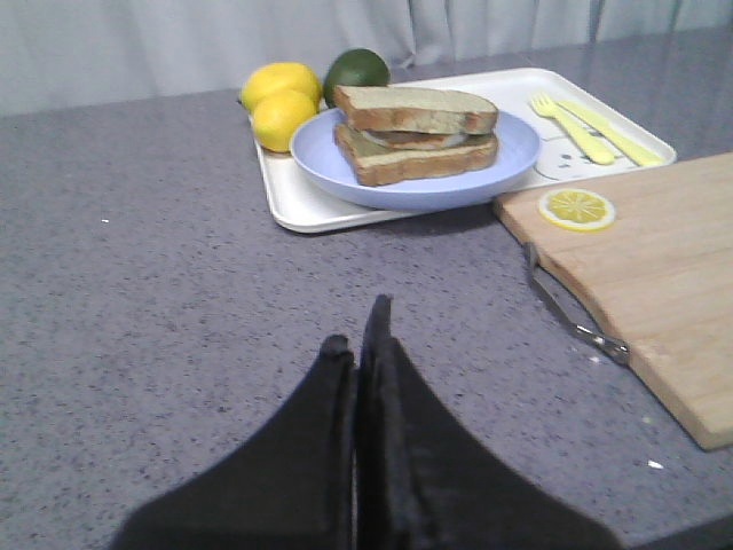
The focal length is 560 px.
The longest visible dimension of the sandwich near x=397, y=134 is 15.0 centimeters.
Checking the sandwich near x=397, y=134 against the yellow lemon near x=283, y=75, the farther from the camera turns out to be the yellow lemon.
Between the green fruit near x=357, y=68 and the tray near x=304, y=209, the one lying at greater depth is the green fruit.
